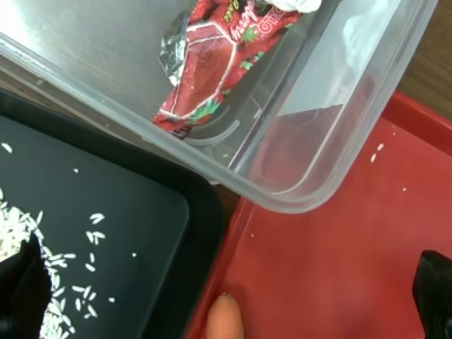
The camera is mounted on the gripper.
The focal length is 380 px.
### how far forward must the claw go to be level with the red tray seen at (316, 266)
Measure in metres. Just the number.
0.105

### Determine whether the red tray is positioned to the right of the gripper in the frame.
yes

